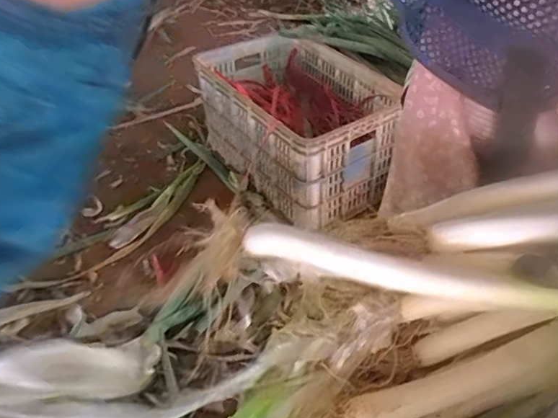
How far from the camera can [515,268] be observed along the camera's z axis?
31.6cm

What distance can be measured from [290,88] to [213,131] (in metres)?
0.25

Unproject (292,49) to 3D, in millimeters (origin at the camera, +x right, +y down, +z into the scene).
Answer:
(45, -484, 1410)

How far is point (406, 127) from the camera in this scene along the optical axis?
0.48m

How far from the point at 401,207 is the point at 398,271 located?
0.19 metres

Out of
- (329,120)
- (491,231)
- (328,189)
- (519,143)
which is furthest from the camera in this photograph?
(329,120)

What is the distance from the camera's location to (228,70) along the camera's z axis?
4.507ft

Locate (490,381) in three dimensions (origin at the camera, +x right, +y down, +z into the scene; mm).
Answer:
(166, 135, 356)

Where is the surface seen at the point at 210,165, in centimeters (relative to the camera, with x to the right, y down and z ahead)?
(-18.4, -12.6, 137.5)

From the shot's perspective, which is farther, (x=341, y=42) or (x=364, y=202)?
(x=341, y=42)

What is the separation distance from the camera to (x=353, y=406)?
1.192 feet

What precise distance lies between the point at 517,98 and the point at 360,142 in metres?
0.73

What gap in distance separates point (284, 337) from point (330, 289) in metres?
0.06

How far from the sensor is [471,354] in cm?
37.9

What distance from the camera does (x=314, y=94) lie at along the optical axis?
1348 millimetres

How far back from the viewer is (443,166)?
18.77 inches

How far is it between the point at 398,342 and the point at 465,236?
11.4cm

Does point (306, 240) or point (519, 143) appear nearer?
point (306, 240)

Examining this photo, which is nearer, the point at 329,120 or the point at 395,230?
the point at 395,230

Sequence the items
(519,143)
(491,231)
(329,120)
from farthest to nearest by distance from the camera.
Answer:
1. (329,120)
2. (519,143)
3. (491,231)

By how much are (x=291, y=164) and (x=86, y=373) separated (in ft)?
2.35

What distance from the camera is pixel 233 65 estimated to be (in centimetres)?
138.4

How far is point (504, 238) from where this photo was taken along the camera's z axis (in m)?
0.33
